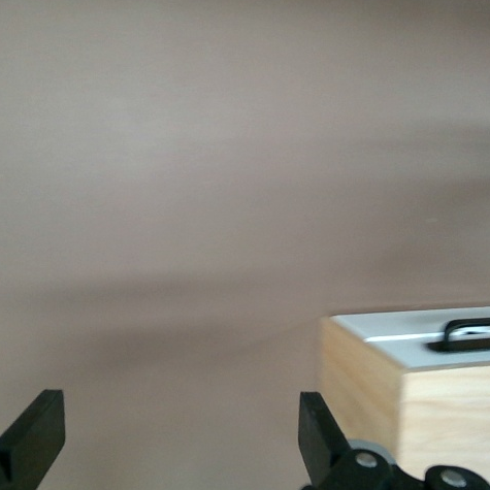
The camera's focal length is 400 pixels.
Q: Measure how far the box located at x=432, y=410 is from the gripper's fingertips. Report lengths in metres. Just the number.
A: 0.361
